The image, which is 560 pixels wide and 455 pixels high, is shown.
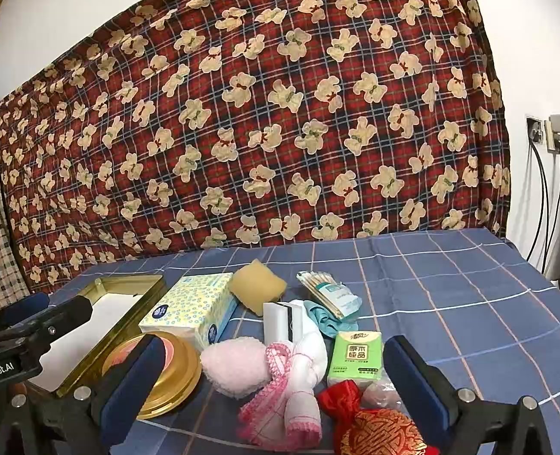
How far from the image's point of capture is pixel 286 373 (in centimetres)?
18.6

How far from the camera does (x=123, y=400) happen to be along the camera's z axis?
0.059 m

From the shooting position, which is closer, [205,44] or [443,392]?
[443,392]

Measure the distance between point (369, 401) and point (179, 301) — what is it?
0.251 meters

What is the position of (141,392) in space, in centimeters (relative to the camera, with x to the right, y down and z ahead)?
(-5.0, 5.7, 7.2)

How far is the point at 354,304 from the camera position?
0.969 ft

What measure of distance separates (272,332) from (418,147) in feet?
1.577

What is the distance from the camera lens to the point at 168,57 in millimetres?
498

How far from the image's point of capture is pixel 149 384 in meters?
0.078

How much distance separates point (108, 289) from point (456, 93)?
34.13 inches

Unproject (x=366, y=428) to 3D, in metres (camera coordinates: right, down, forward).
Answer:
(0.063, 0.137, 0.138)

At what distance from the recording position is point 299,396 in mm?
163

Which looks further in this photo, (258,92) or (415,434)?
(258,92)

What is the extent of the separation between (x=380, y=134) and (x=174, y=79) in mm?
468

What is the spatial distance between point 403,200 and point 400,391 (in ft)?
1.744

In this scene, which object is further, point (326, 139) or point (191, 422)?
point (326, 139)

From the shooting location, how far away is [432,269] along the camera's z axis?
0.394 m

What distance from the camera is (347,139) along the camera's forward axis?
52.7 cm

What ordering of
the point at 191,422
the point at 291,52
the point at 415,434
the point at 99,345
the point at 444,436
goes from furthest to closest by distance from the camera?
1. the point at 291,52
2. the point at 99,345
3. the point at 191,422
4. the point at 415,434
5. the point at 444,436

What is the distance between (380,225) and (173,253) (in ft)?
1.699

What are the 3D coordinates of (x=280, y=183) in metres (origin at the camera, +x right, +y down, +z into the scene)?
(0.001, -0.096, 0.566)

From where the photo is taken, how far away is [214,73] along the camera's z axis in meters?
0.484

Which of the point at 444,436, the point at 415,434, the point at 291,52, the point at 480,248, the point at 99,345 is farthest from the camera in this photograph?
the point at 291,52
